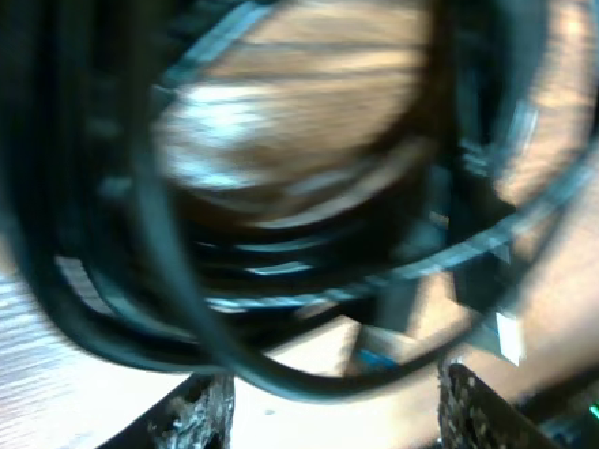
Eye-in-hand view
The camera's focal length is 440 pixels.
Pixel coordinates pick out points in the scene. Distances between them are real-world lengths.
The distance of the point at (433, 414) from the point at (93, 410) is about 9 inches.
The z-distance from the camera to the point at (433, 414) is 11 inches.
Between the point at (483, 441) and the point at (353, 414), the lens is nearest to the point at (483, 441).
